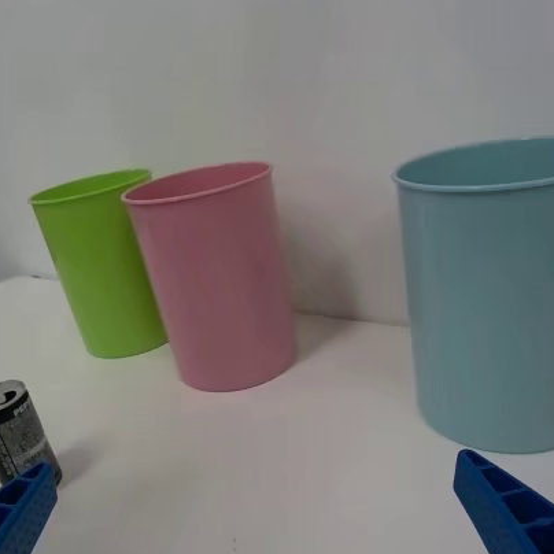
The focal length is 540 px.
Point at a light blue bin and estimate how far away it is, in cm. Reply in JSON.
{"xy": [497, 262], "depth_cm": 37.4}
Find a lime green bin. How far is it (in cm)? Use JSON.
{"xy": [89, 237], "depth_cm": 66.3}
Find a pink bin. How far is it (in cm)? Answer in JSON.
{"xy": [213, 255], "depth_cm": 53.7}
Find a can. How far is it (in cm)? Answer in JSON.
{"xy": [7, 423], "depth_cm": 45.5}
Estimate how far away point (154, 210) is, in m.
0.523
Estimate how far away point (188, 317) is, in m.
0.576
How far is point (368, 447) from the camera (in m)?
0.476
